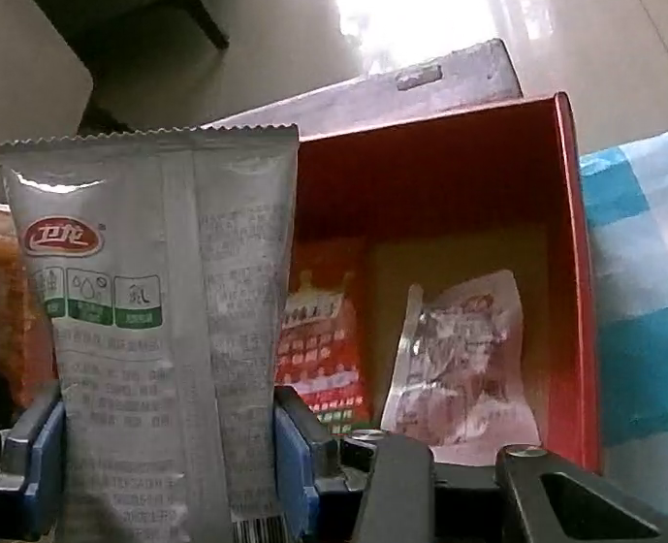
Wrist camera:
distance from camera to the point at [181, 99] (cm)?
96.9 centimetres
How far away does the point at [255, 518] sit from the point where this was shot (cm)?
12.2 centimetres
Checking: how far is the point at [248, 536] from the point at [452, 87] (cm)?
37.2 centimetres
